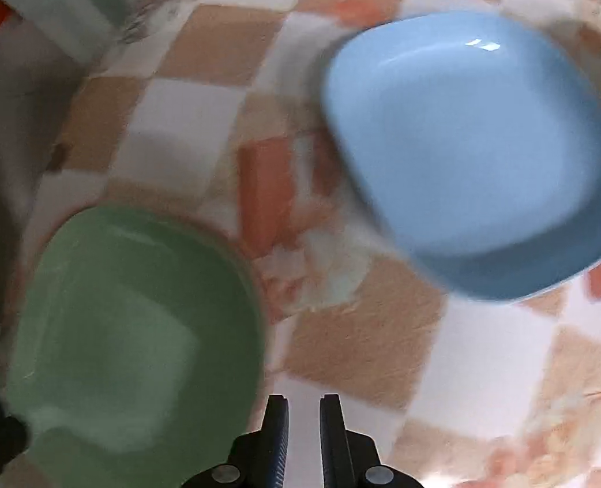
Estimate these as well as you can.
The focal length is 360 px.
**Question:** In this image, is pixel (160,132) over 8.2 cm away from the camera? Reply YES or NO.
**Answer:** YES.

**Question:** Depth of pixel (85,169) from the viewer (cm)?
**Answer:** 18.0

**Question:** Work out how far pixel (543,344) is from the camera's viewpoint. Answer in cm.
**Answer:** 13.7

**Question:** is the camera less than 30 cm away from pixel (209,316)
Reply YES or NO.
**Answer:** YES.

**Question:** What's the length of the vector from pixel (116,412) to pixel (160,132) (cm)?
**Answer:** 15.1

